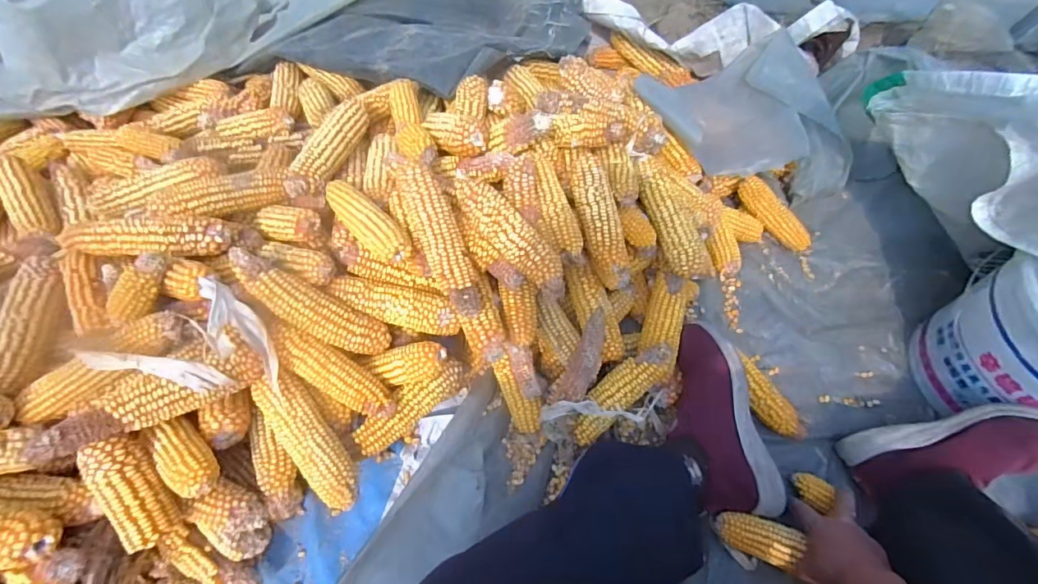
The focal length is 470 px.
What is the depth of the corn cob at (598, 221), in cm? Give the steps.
Opposite edges: (579, 152), (619, 288)
Physical size ~ 19.0 cm
Apparent size = sqrt((619 - 579)**2 + (288 - 152)**2) = 142 px
Distance from the camera = focal length * physical size / apparent size = 470 * 19.0 / 142 = 62.9 cm
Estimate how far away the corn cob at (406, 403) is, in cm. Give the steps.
Opposite edges: (360, 450), (460, 363)
Physical size ~ 16.7 cm
Apparent size = sqrt((460 - 360)**2 + (450 - 363)**2) = 133 px
Distance from the camera = focal length * physical size / apparent size = 470 * 16.7 / 133 = 59.0 cm
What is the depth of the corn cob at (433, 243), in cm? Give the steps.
Opposite edges: (404, 156), (471, 318)
Physical size ~ 20.6 cm
Apparent size = sqrt((471 - 404)**2 + (318 - 156)**2) = 175 px
Distance from the camera = focal length * physical size / apparent size = 470 * 20.6 / 175 = 55.3 cm
